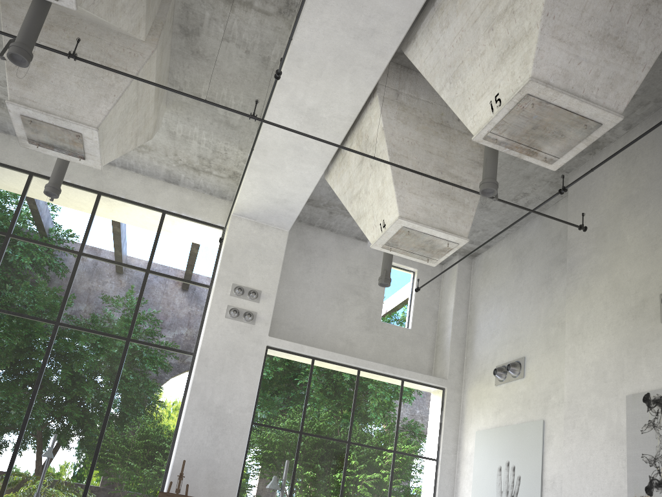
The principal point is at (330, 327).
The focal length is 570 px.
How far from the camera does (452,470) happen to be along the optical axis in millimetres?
13379

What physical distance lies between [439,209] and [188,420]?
668 cm

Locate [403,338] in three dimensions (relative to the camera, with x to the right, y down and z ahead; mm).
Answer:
(1894, 292, 14790)

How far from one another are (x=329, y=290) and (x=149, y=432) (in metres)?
13.6

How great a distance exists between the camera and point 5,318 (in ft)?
73.2

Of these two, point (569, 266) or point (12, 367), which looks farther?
point (12, 367)

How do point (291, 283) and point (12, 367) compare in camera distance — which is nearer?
point (291, 283)

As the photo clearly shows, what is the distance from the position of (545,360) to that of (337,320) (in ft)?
17.1

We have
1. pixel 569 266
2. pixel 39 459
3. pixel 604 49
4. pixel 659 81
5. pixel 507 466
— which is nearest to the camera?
pixel 604 49

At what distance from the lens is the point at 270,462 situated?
2652 cm

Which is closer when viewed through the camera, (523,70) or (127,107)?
(523,70)

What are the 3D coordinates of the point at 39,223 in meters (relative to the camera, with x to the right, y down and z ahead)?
(-14.14, -5.03, 27.51)

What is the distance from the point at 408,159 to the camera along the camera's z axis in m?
8.82

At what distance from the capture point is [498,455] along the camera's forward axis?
39.1 feet

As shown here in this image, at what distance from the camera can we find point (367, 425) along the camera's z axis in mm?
32363

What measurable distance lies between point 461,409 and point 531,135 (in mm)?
8504

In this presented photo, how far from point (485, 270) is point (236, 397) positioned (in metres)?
7.00

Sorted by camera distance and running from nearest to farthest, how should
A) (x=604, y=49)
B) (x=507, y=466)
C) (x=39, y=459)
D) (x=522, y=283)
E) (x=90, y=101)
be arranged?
(x=604, y=49)
(x=90, y=101)
(x=507, y=466)
(x=522, y=283)
(x=39, y=459)

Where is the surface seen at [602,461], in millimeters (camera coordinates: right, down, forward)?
(4127, 2030, 8641)

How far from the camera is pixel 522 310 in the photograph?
1244cm

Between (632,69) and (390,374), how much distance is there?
8.68 metres

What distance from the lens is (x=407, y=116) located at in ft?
29.6

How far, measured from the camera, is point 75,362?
2330cm
